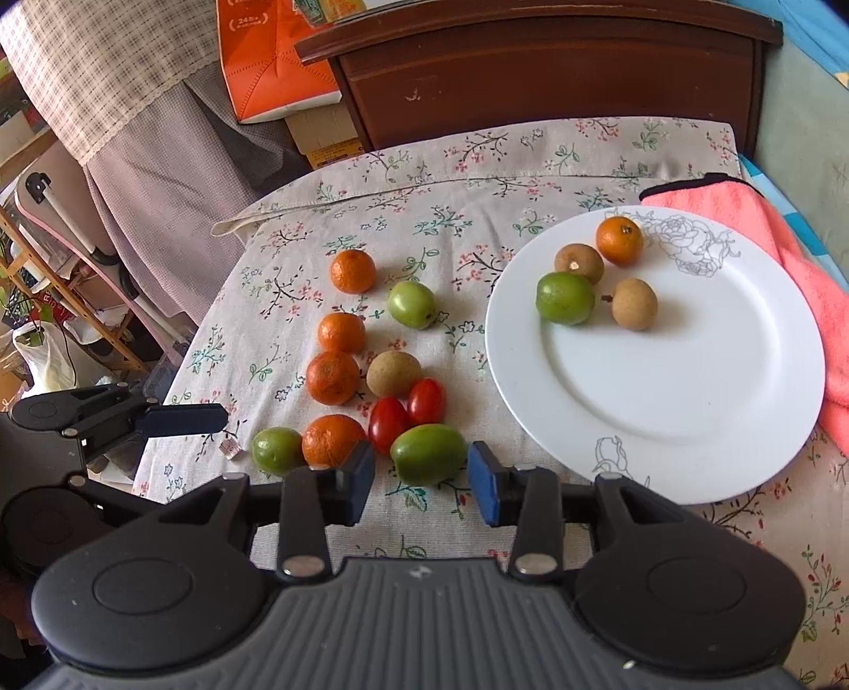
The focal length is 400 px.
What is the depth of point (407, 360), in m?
0.21
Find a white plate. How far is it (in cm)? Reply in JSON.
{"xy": [690, 404], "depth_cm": 15.9}
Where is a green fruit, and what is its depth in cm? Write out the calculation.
Location: (427, 454)
Opposite edges: (395, 469), (464, 439)
Span in pixels = √((464 - 395)² + (469 - 439)²) = 75 px
Real span ≈ 3.4 cm
Depth = focal length · real span / span in pixels = 400 · 3.4 / 75 = 18.1 cm
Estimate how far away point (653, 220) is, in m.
0.23
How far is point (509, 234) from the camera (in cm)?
27.6
